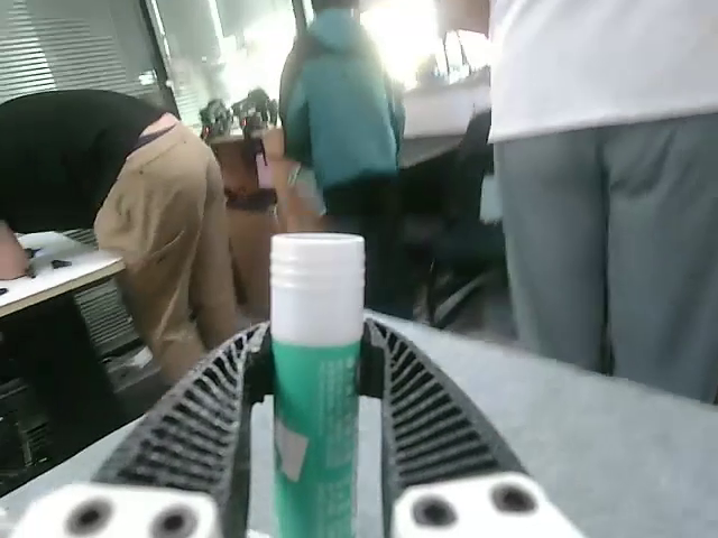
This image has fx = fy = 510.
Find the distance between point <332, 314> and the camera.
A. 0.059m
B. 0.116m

B

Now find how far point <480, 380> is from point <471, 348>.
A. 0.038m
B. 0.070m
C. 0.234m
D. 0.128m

B

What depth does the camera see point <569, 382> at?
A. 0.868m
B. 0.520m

B

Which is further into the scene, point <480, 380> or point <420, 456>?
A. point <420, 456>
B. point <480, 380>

B

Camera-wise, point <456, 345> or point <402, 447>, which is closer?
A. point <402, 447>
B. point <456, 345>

A

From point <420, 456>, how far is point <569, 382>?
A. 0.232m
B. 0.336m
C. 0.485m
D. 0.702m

C

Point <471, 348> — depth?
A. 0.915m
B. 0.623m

B

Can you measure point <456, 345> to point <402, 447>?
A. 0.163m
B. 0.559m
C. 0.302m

B

